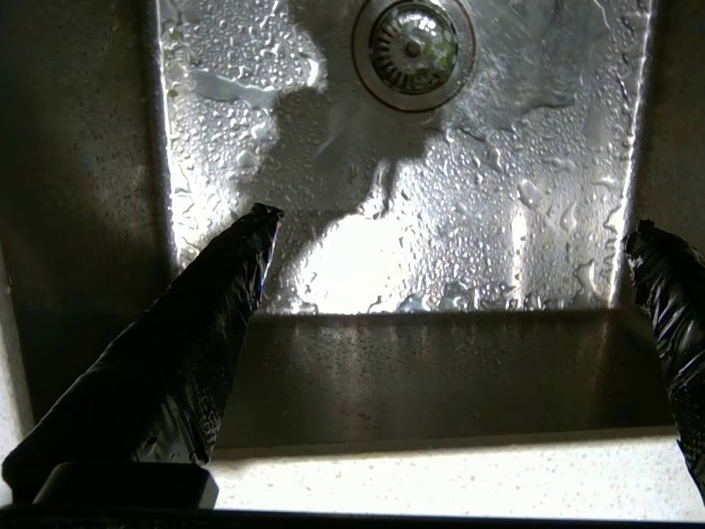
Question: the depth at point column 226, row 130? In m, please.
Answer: Point column 226, row 130 sits about 0.462 metres away.

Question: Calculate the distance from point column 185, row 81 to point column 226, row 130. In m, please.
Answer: Roughly 0.053 metres in a straight line.

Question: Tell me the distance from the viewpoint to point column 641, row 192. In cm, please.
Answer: Point column 641, row 192 sits about 44.3 centimetres away.

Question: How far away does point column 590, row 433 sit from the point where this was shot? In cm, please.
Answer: Somewhere near 31.6 centimetres.

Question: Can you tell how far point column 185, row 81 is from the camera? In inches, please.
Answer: Somewhere near 17.6 inches.

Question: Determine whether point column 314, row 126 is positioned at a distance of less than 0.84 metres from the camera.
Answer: yes

